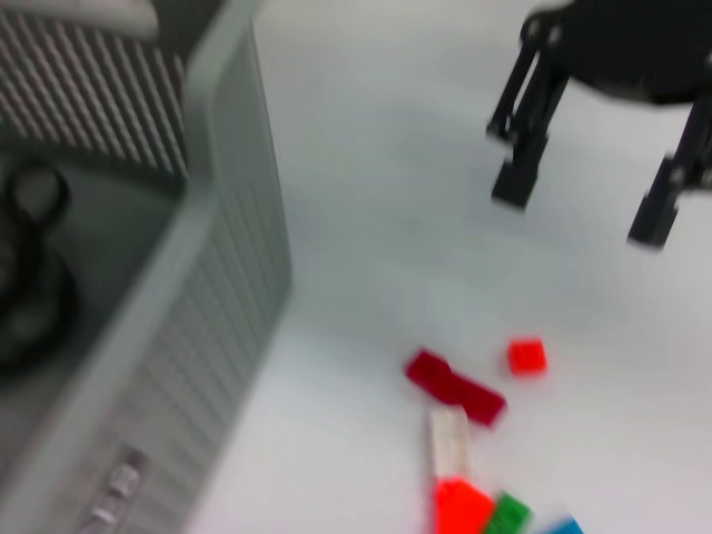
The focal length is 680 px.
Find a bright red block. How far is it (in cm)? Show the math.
Location: (525, 353)
Endpoints: (524, 339), (529, 374)
Size in the image = sqrt((529 - 524)^2 + (374 - 339)^2) = 35 px
Physical size: about 1.7 cm
Depth = focal length * physical size / size in the image = 680 * 1.7 / 35 = 33.0 cm
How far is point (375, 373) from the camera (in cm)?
33.8
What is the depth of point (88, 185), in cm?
39.6
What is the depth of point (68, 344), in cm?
34.7
